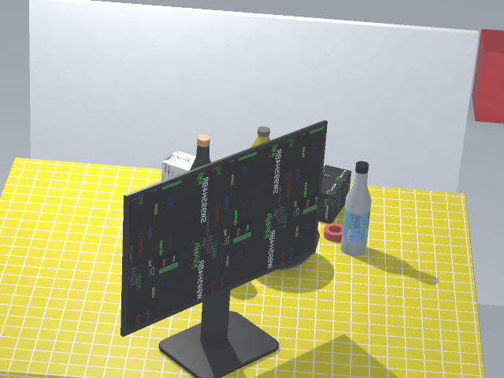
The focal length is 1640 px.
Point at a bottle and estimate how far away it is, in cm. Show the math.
Pixel: (357, 213)
Endpoints: (345, 207), (370, 210)
Size in pixels = sqrt((370 - 345)^2 + (210 - 207)^2) = 25 px
Physical size: about 5.8 cm
Distance from the camera = focal length * physical size / size in pixels = 1640 * 5.8 / 25 = 380.5 cm
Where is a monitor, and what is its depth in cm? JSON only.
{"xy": [220, 246], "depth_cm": 336.1}
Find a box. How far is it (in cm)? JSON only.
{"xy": [333, 192], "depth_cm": 394.0}
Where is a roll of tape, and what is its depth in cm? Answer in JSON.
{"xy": [331, 231], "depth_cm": 393.5}
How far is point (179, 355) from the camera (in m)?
3.458
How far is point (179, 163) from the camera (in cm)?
404.1
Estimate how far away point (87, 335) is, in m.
3.519
